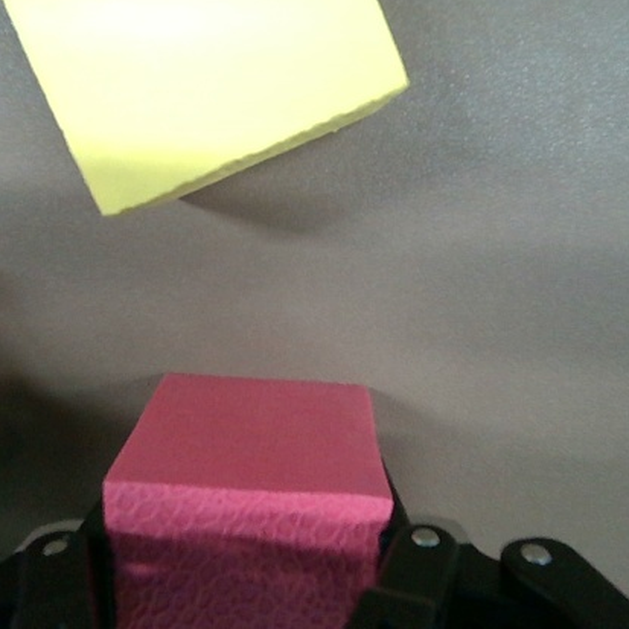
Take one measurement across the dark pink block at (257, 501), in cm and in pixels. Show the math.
Physical size ≈ 5.5 cm
Edges: (104, 501), (392, 501)
Size in the image = 392 − 104 = 288 px
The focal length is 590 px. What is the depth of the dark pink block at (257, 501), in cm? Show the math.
Depth = focal length × physical size / size in the image = 590 × 5.5 / 288 = 11.3 cm
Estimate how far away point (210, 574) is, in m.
0.112
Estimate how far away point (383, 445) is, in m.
0.174
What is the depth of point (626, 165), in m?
0.159
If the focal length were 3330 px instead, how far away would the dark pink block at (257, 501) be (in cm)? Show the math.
Depth = focal length × physical size / size in the image = 3330 × 5.5 / 288 = 63.6 cm
